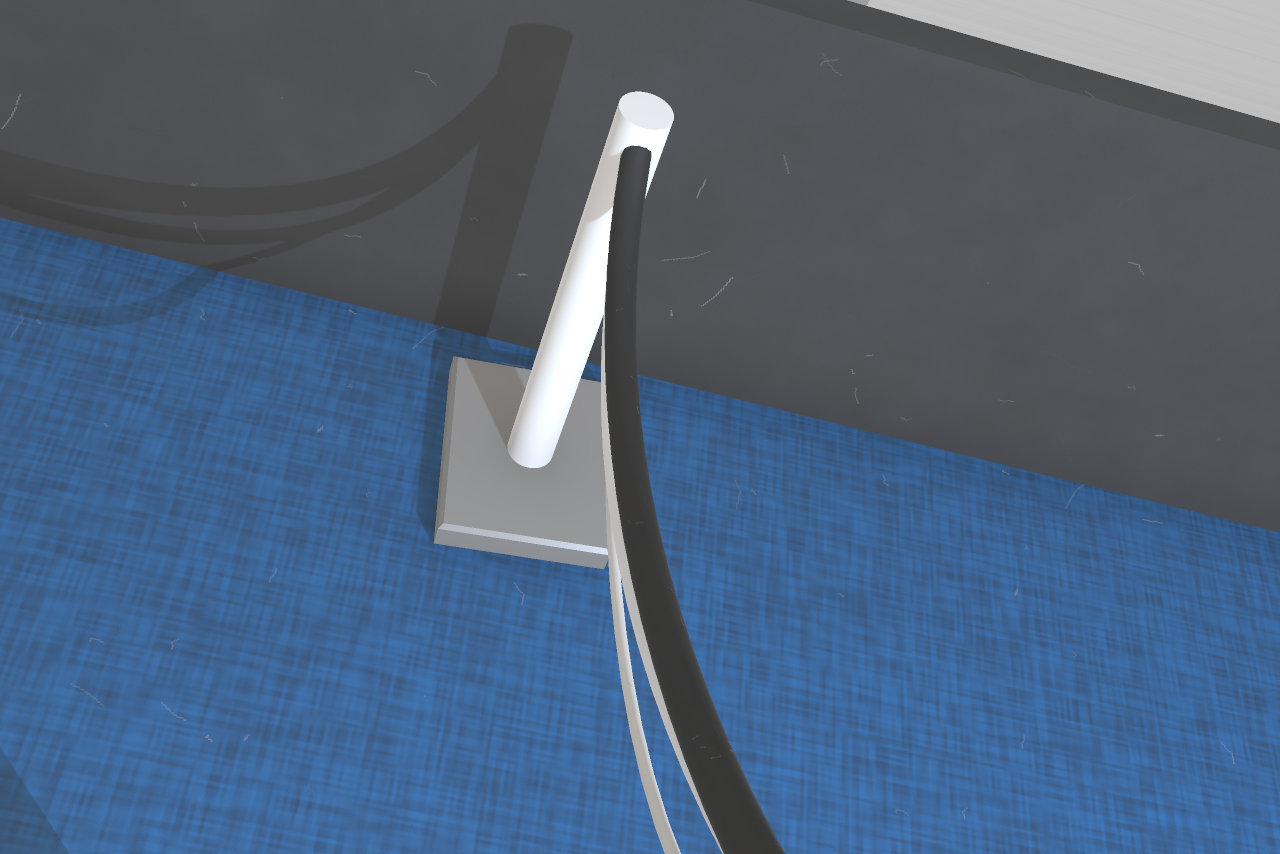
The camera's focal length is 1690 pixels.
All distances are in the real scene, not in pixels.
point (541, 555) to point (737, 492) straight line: 0.113 metres
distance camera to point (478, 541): 0.745 metres
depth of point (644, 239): 0.779 metres
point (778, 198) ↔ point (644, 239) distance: 0.067 metres
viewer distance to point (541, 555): 0.753 metres
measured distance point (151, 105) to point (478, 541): 0.241 metres
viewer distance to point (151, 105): 0.744 metres
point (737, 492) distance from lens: 0.814 metres
